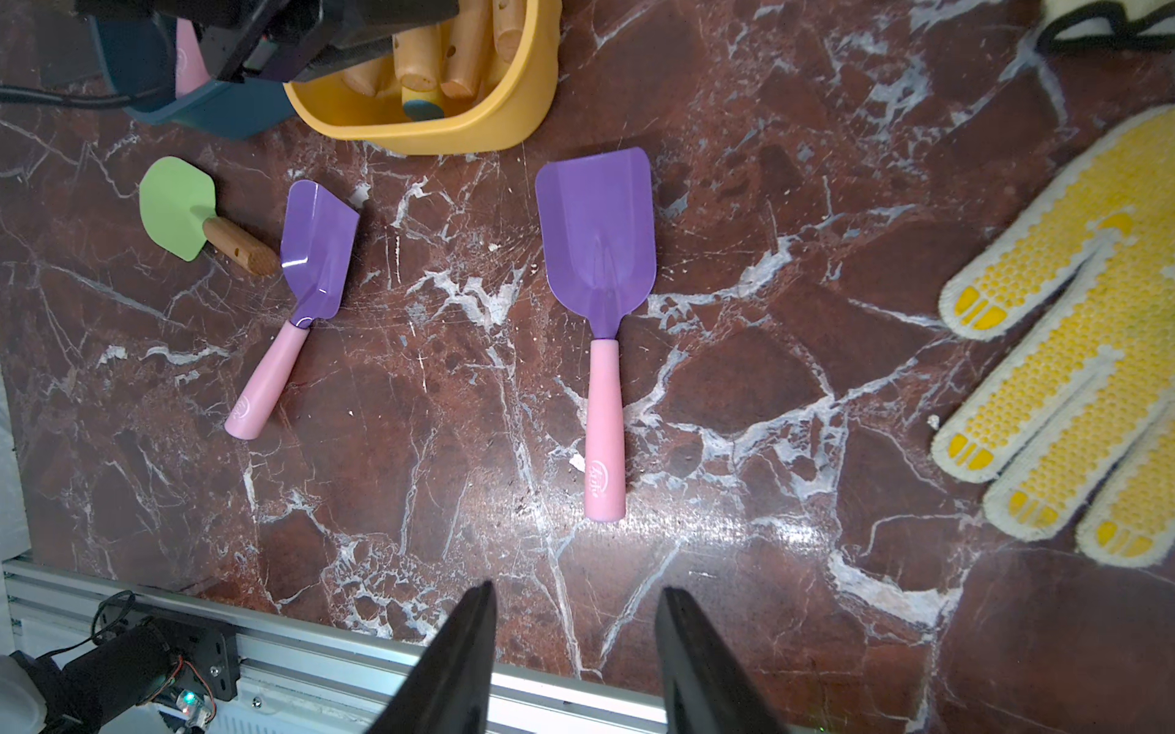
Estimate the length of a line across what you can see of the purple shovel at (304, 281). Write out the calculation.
True span ≈ 17.9 cm
Edges: (267, 418), (329, 193)
Apparent span = √((329 - 267)² + (418 - 193)²) = 233 px
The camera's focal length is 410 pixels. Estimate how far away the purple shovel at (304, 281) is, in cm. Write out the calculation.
Depth = focal length · true span / apparent span = 410 · 17.9 / 233 = 31.5 cm
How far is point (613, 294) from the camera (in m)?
0.26
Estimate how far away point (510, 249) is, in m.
0.28
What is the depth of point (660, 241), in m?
0.25
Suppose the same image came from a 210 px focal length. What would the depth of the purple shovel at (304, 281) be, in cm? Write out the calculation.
Depth = focal length · true span / apparent span = 210 · 17.9 / 233 = 16.1 cm
